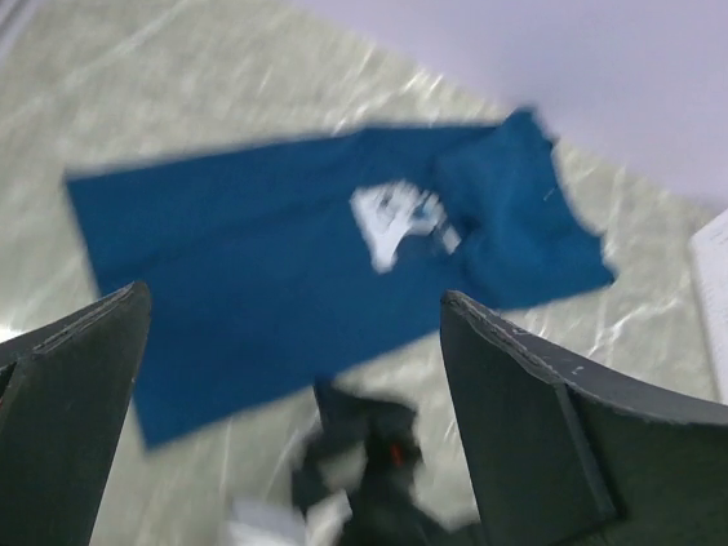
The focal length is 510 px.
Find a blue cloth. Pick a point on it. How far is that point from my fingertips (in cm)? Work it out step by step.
Where the fingertips would meet: pixel (292, 299), depth ≈ 14.9 cm
Blue cloth: pixel (293, 261), depth ≈ 48.2 cm
Forward = object depth - fingertip depth = 48.2 - 14.9 = 33.3 cm
Right of the fingertips ≈ -1.3 cm
Down from the fingertips ≈ 0.3 cm
Distance = √(forward² + right² + down²) = √(33.3² + (-1.3)² + 0.3²) = 33.3 cm
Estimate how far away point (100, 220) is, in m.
0.427
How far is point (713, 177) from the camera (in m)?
0.749
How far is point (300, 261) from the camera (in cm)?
48.4
